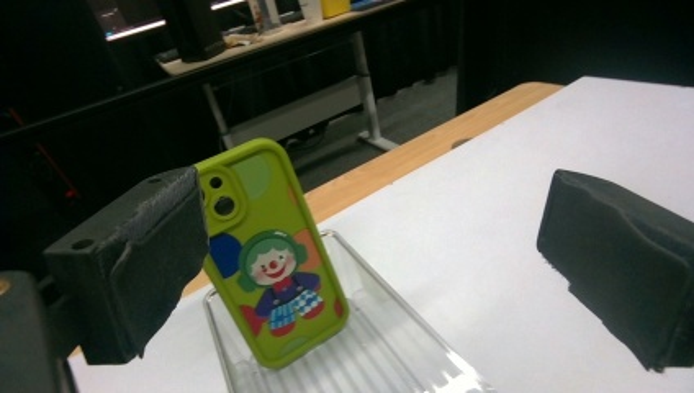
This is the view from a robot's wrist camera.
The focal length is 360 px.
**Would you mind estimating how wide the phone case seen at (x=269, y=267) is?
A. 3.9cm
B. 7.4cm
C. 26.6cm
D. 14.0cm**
B

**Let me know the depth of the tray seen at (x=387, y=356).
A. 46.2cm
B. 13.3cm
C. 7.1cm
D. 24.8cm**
D

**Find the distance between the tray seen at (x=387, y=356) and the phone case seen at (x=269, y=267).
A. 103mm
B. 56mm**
A

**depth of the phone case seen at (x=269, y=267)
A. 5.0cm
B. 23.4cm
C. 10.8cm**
B

